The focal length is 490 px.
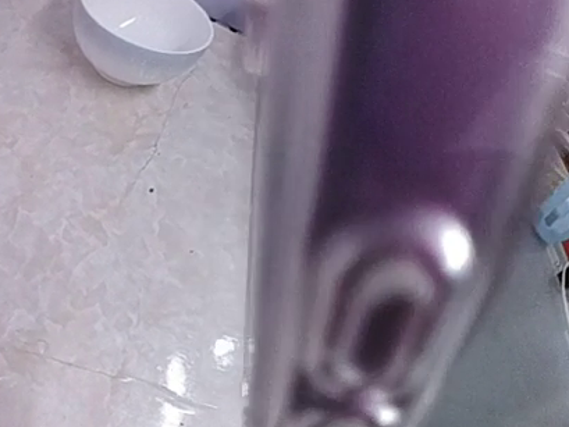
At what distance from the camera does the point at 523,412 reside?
42.9 cm

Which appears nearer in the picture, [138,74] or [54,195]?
[54,195]

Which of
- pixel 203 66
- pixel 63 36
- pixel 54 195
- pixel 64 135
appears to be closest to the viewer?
pixel 54 195

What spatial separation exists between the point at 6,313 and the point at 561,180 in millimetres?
752

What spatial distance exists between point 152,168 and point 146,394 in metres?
0.169

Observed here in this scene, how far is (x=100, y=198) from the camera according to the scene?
31.3 centimetres

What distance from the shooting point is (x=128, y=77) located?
1.179ft

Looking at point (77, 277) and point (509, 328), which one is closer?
point (77, 277)

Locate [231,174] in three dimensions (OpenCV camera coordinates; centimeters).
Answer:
(-4.3, -3.2, 40.0)

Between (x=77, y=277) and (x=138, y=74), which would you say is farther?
(x=138, y=74)

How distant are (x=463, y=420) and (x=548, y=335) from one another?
254 millimetres

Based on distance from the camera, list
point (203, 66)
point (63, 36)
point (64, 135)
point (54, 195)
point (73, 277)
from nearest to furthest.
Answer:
1. point (73, 277)
2. point (54, 195)
3. point (64, 135)
4. point (63, 36)
5. point (203, 66)

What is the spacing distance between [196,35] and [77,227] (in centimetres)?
20.5

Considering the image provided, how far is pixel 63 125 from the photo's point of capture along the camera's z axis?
0.329 metres

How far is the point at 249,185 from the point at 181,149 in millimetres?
64

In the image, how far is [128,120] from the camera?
37.0cm

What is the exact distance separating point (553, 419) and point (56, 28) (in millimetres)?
637

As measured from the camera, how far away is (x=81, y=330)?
0.253m

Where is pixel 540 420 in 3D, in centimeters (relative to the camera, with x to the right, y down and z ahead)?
(27.1, 21.6, 43.9)

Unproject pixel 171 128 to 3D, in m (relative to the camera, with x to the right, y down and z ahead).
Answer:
(-0.092, -0.070, 0.392)

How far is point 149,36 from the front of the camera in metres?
0.405

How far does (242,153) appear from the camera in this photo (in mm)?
426

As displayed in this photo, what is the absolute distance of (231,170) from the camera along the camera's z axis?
1.323ft
